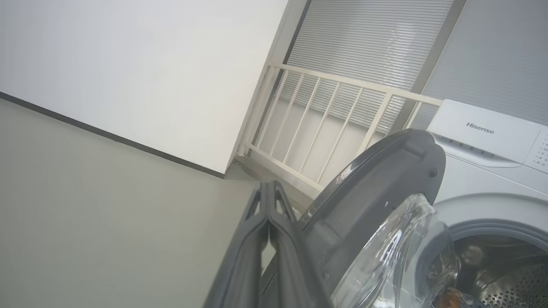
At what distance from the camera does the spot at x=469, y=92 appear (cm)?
about 101.5 centimetres
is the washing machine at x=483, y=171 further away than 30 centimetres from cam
yes
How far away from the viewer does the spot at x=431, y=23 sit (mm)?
about 1120 millimetres
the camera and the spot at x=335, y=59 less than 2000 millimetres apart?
yes
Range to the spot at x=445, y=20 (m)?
about 1.080 metres
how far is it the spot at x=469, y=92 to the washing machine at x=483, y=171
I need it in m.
about 0.891 metres
